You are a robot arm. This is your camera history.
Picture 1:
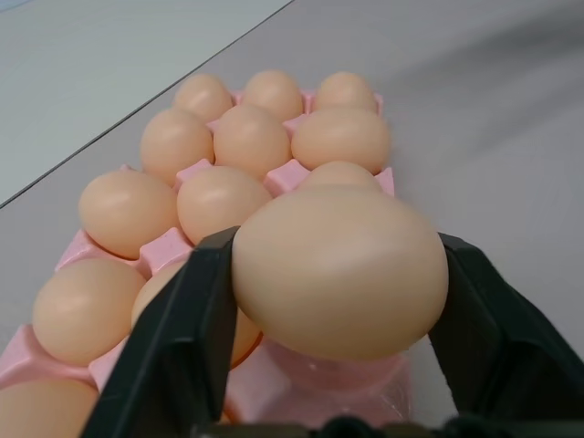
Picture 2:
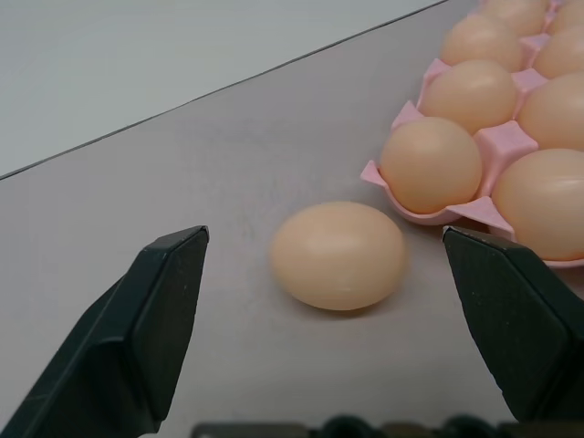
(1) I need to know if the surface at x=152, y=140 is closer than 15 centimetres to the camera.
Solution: No.
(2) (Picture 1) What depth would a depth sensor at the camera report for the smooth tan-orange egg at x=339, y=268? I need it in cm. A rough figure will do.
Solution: 7 centimetres.
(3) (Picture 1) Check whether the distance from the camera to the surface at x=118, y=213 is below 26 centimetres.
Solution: Yes.
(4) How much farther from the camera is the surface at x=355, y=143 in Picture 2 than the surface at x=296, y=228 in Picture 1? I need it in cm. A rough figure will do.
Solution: 12 centimetres.
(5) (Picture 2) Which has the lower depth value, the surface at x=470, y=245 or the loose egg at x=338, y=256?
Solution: The surface at x=470, y=245.
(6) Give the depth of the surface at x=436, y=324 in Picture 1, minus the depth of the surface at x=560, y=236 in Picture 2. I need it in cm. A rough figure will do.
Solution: -3 centimetres.
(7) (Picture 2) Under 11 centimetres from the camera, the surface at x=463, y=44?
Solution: No.
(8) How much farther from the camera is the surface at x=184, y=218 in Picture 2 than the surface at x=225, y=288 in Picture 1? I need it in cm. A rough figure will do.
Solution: 8 centimetres.
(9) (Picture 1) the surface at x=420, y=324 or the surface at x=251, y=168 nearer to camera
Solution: The surface at x=420, y=324.
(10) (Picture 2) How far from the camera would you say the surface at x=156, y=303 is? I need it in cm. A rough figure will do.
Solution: 7 centimetres.
